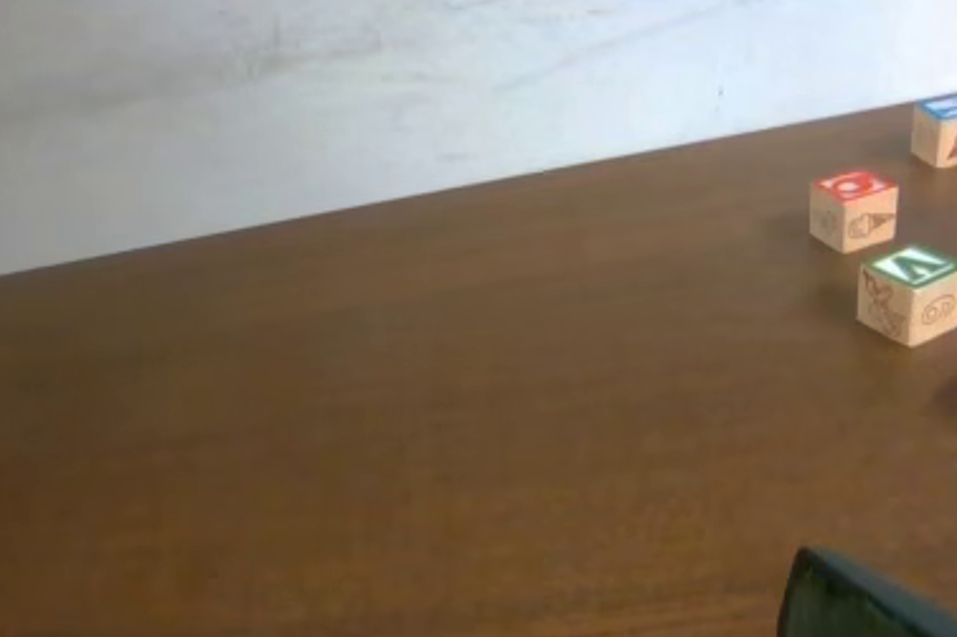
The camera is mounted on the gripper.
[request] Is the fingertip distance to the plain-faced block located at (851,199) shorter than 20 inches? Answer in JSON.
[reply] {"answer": true}
